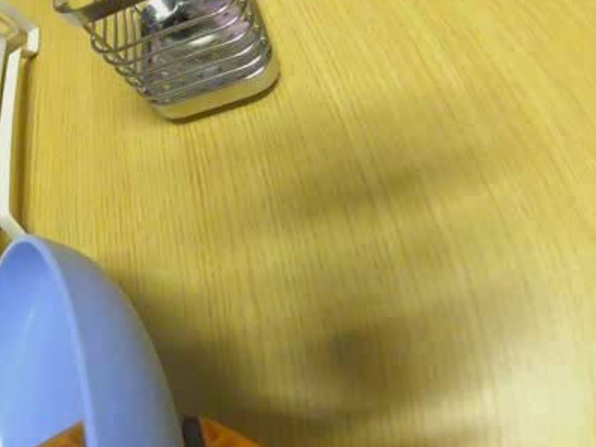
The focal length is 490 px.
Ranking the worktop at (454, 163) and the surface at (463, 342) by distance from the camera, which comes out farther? My answer is the worktop at (454, 163).
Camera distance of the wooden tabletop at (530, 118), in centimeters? 19.5 cm from the camera.
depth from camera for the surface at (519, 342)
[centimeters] Estimated at 16.2 cm.
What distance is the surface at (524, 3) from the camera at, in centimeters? It's roughly 22.1 cm from the lens.
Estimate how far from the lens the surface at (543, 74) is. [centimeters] About 20.2 cm.
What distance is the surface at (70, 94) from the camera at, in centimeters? It's roughly 29.0 cm from the lens.
